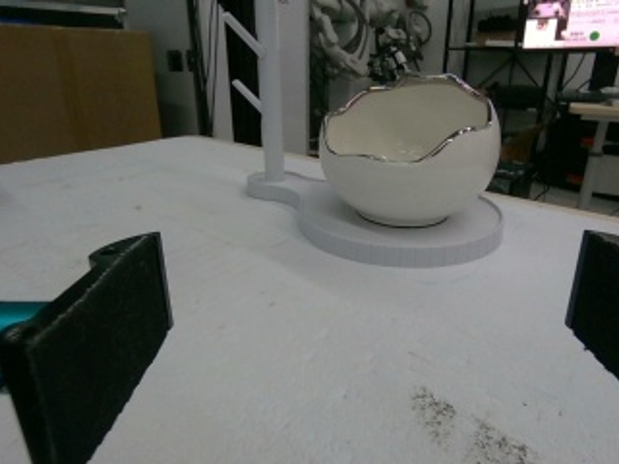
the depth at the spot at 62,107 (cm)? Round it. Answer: Around 133 cm.
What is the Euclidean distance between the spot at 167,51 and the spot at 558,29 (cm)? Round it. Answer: I'd say 142 cm.
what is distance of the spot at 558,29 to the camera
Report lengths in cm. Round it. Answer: 143 cm from the camera.
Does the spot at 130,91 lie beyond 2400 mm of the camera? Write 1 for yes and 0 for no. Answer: 0
